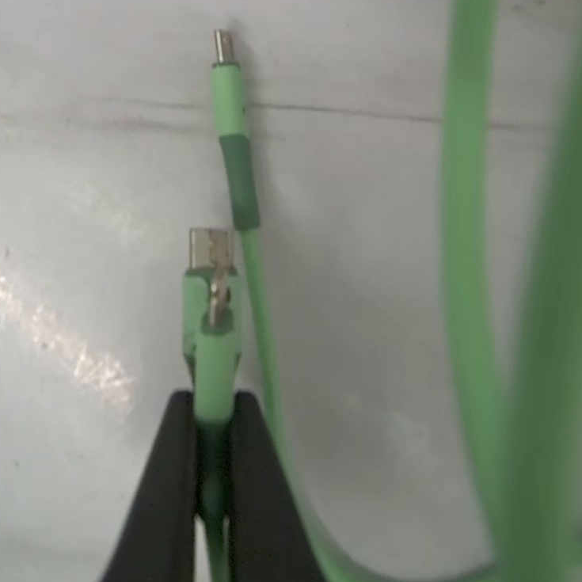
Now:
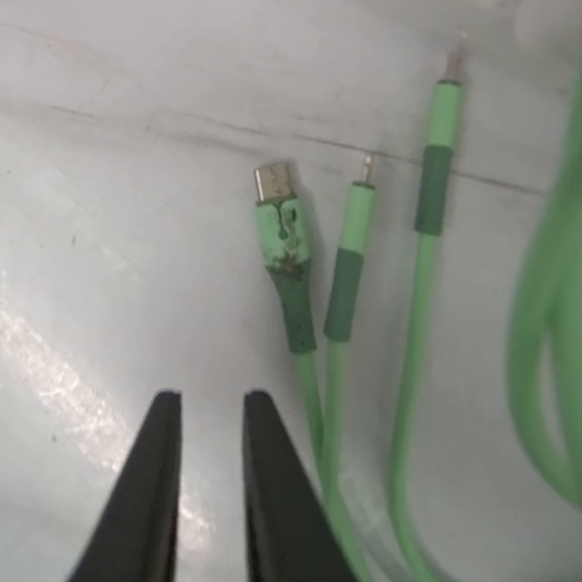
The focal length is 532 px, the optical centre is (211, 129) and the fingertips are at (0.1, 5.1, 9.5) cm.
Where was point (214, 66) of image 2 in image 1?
[130, 40]
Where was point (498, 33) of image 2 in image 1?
out of view
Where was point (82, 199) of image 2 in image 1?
[9, 207]
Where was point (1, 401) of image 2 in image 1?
out of view
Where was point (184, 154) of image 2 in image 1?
[111, 143]
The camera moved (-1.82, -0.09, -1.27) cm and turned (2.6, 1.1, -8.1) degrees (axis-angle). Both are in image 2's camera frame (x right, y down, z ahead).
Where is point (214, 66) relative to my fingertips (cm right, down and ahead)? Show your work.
Same point in image 1: (130, 40)
Lens distortion: small
Corrected for the turn = (130, 40) rotated by (-2.6, -1.1, 8.1) degrees = (132, 53)
Parallax in x = 132 - 214 = -82 px
Pixels from centre = 132 - 211 = -79 px
Depth = (focal length * move right - pixels from centre * move ahead) / parallax = (532 * (-1.82) - (-79) * (-1.27)) / (-82) = (-968.24 - 100.33) / (-82) = -1068.57 / (-82) = 13.0 cm
Right of the camera = (x - centre x) * depth / focal length = (214 - 211) * 13.0 / 532 = 0.1 cm
Down from the camera = (y - centre y) * depth / focal length = (66 - 129) * 13.0 / 532 = -1.5 cm
Offset = (right, down, depth) - fingertips = (0.1, -1.5, 13.0) - (0.1, 5.1, 9.5) = (0.0, -6.6, 3.5) cm
Would closing now pinch that exact spot? no
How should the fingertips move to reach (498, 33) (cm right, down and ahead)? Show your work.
Same point in image 1: out of view, so can't triangulate
Depth ≈ 10.3 cm
Right of the camera ≈ 5.6 cm
Down from the camera ≈ -1.7 cm
Offset = (right, down, depth) - fingertips = (5.6, -1.7, 10.3) - (0.1, 5.1, 9.5) = (5.5, -6.8, 0.8) cm
Would closing now pinch that exact spot? no
